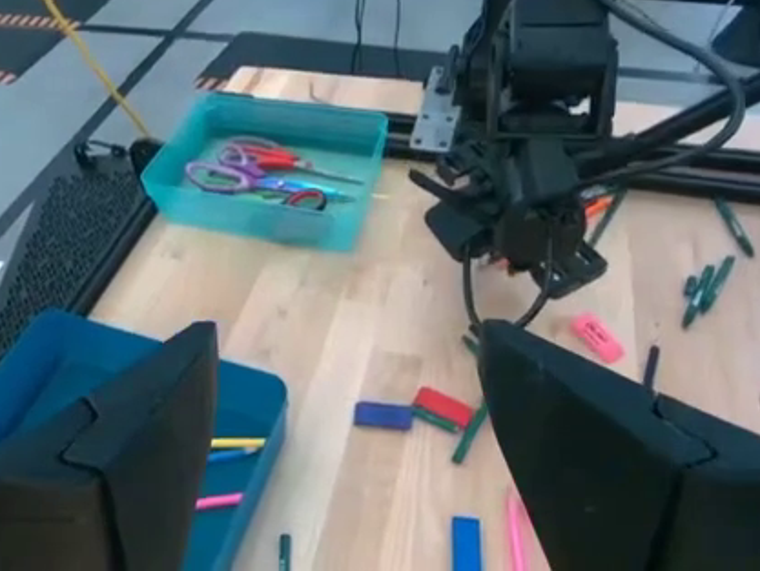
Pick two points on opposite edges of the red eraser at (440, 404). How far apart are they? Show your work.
Physical size ≈ 5.0 cm
Opposite edges: (417, 393), (471, 420)
Apparent size = √((471 − 417)² + (420 − 393)²) = 60 px
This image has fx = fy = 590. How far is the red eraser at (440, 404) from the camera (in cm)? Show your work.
Distance = focal length × physical size / apparent size = 590 × 5.0 / 60 = 49.2 cm
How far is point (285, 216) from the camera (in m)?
0.647
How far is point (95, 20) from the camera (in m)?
3.196
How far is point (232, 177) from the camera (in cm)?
73.3
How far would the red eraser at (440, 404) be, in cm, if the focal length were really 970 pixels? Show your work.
Distance = focal length × physical size / apparent size = 970 × 5.0 / 60 = 80.8 cm
